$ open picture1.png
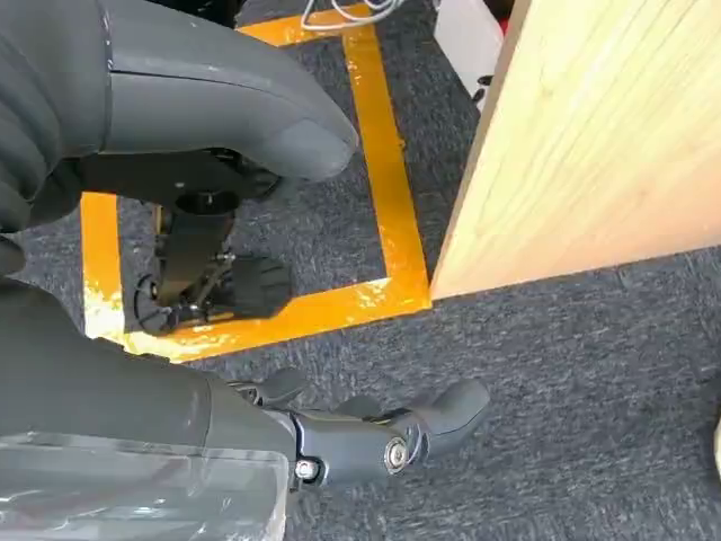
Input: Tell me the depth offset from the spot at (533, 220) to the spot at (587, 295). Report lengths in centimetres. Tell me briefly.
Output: Around 24.6 centimeters deeper.
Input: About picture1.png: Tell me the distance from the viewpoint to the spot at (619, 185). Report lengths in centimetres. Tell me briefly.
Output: About 44.7 centimeters from the camera.
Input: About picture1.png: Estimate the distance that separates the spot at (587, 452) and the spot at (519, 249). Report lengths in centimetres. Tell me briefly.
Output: 31.8 centimeters or so.
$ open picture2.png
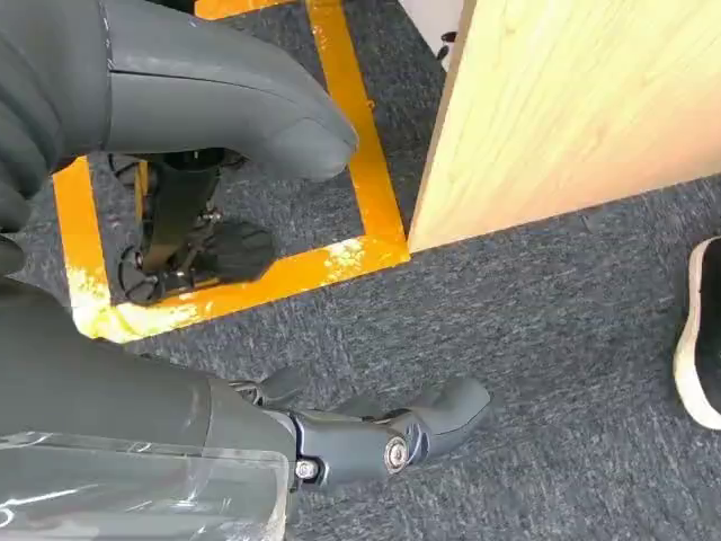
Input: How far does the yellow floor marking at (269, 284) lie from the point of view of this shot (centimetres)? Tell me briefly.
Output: Its depth is about 75.7 centimeters.
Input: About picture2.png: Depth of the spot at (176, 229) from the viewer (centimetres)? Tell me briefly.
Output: 54.2 centimeters.
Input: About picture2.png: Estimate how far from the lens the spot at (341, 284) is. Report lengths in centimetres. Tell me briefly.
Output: That's 76.0 centimeters.
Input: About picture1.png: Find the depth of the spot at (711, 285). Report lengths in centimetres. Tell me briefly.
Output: Estimated at 74.0 centimeters.
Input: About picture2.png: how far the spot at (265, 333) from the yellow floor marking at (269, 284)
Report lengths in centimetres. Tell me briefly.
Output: Just about 7.5 centimeters.
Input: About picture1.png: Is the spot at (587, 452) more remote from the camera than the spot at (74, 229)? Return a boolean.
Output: false
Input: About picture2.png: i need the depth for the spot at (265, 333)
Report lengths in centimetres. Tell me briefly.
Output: Depth: 73.9 centimeters.
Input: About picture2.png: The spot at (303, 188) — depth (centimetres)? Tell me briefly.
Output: Maybe 80.1 centimeters.
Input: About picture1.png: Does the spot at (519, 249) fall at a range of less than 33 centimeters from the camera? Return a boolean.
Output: false
